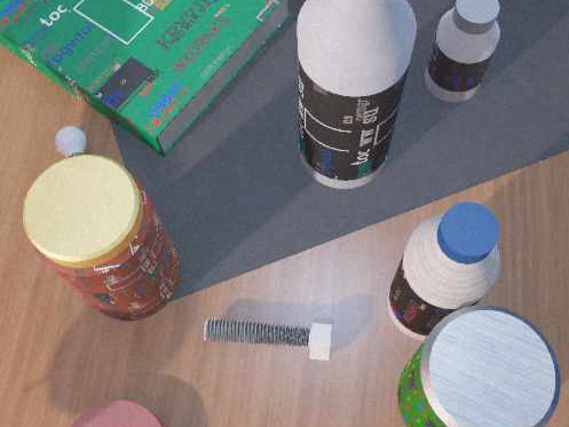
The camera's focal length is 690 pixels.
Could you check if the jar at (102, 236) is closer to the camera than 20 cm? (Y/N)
N
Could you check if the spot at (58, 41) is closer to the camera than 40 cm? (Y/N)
N
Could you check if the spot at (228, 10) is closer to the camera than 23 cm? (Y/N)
N
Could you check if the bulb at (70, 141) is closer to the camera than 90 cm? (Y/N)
Y
